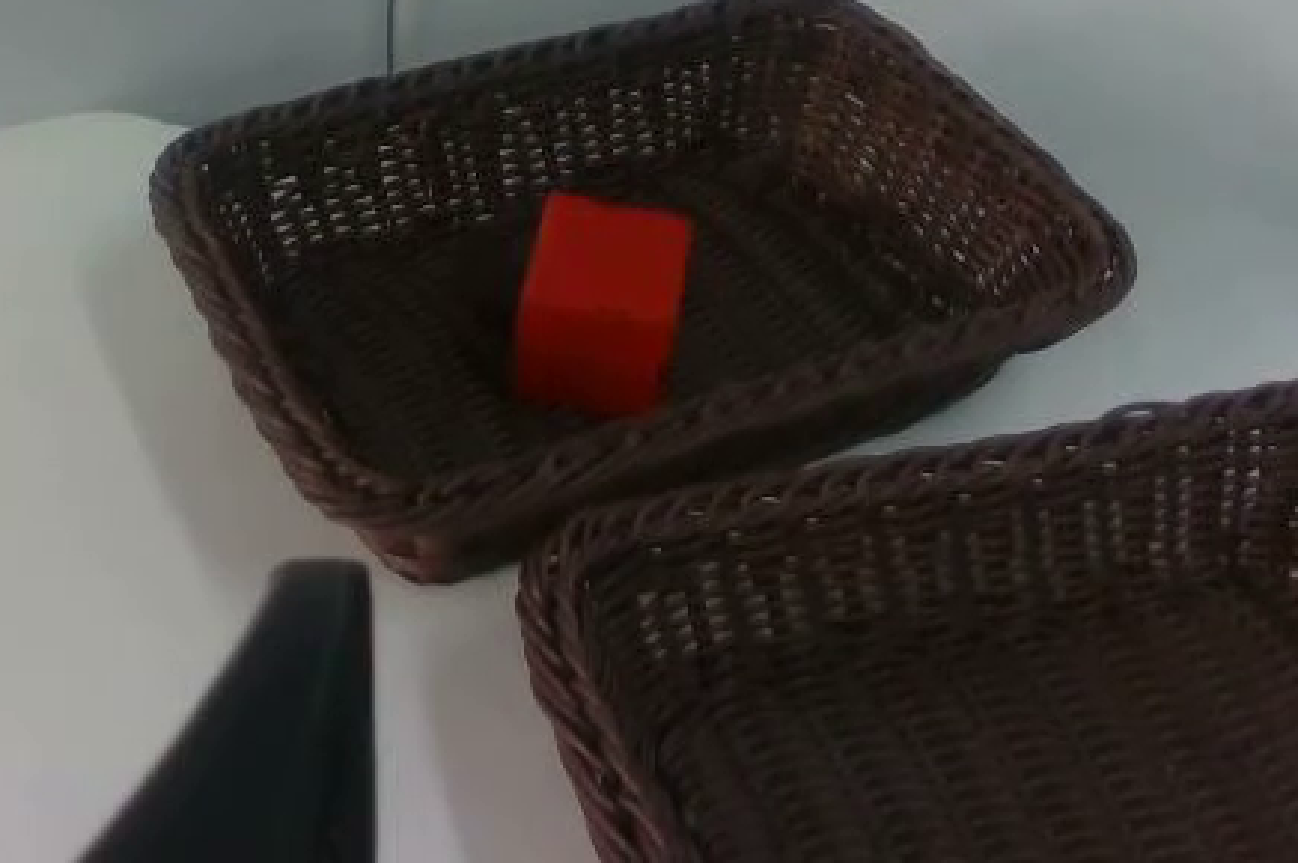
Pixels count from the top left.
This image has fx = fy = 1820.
- Please tell me the depth of the red cube at pixel (599, 299) as seen from the camera. Use inches. A rough figure will do.
- 22 inches
- would the red cube at pixel (599, 299) be more than 0.8 inches across
- yes
